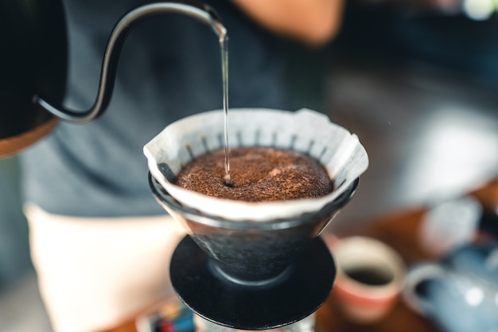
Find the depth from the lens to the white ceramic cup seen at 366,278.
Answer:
Around 52.8 centimetres
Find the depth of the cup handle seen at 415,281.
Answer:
Around 51.7 centimetres
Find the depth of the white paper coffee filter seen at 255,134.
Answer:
Around 33.6 centimetres
